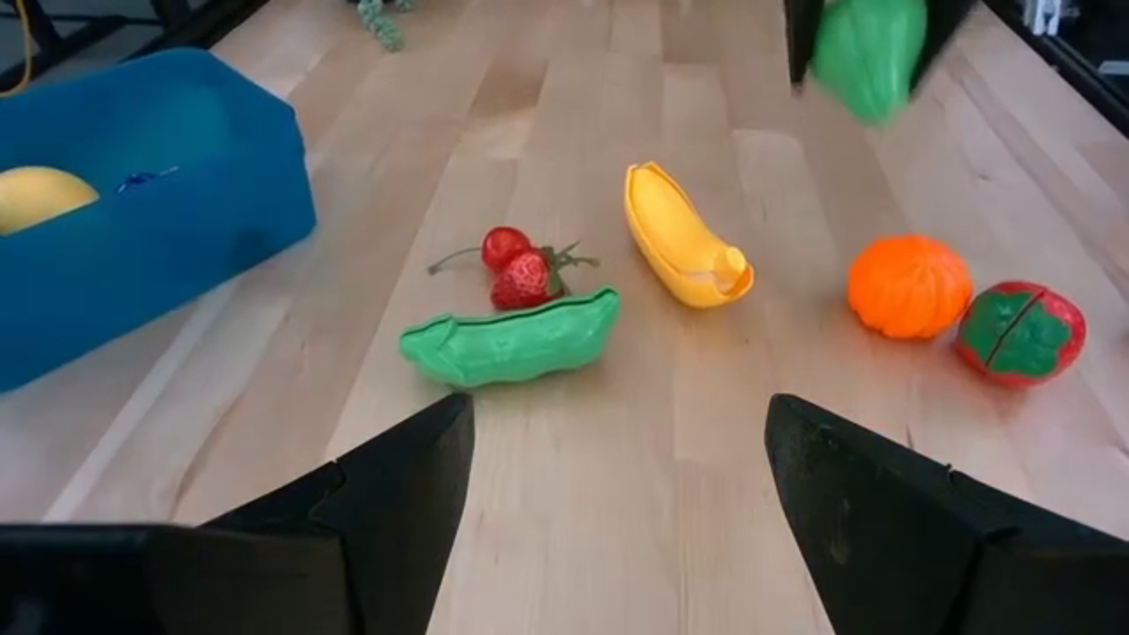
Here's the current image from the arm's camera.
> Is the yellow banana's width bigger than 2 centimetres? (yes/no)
yes
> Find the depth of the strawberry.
about 26.1 centimetres
